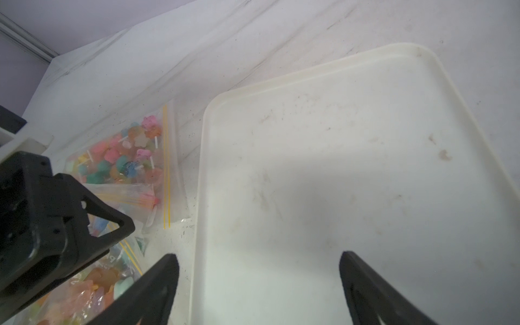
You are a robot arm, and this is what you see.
Check the distance from my fingertips to the white tray @ x=309, y=168. Give it in cm. Answer: About 12 centimetres.
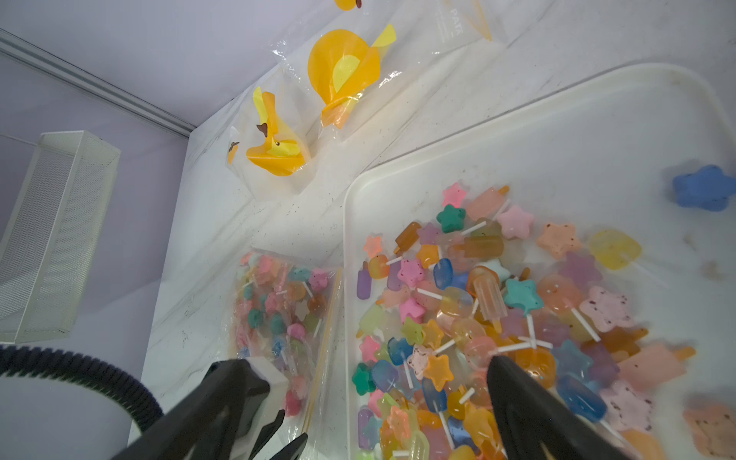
Check the distance from my fingertips to the tray @ x=557, y=140. Give it in cm. Answer: About 21 centimetres.
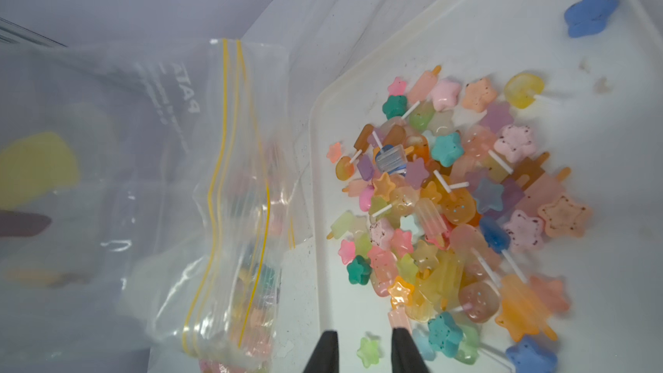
Check the distance from my fingertips to the white plastic tray @ x=637, y=170. Give it in cm. Answer: About 16 centimetres.
